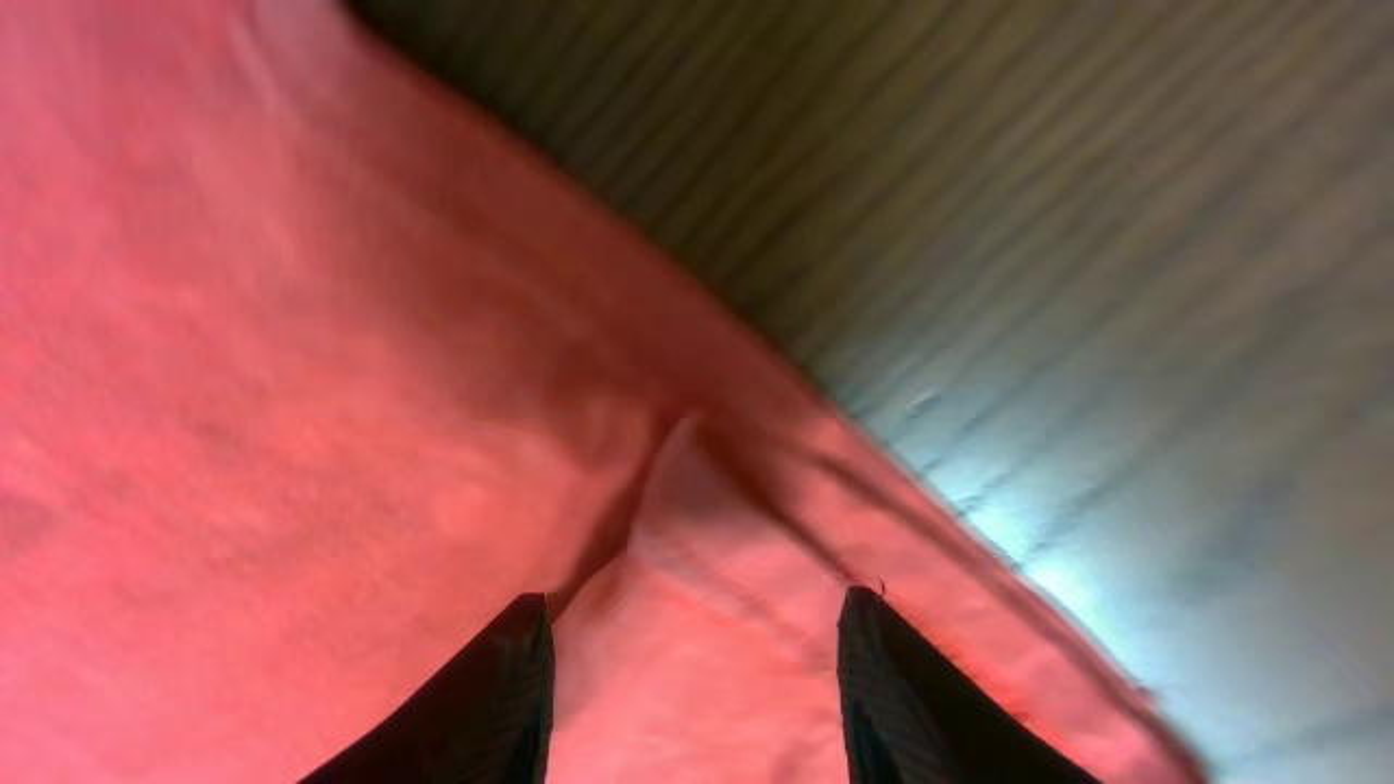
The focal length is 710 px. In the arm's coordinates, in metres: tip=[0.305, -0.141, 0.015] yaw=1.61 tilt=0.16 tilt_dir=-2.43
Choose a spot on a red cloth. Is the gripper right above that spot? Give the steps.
Red cloth: at (384, 401)
Where the gripper would land: (708, 535)
Offset right in the picture ≈ -0.057 m
Offset up in the picture ≈ 0.023 m
Picture right, in the arm's axes = (cos(yaw), sin(yaw)) = (cos(1.61), sin(1.61)) = (-0.039, 0.999)
Picture up, in the arm's axes = (-sin(yaw), cos(yaw)) = (-0.999, -0.039)
Move = offset right * picture right + offset up * picture up = -0.057 * (-0.039, 0.999) + 0.023 * (-0.999, -0.039) = (-0.021, -0.058) m
Goal = tip + move = (0.305, -0.141) + (-0.021, -0.058) = (0.284, -0.199) m
Distance to move = sqrt((-0.021)^2 + (-0.058)^2) = 0.062 m
Lined up (within 0.02 m)? 0.062 >= 0.02, so no
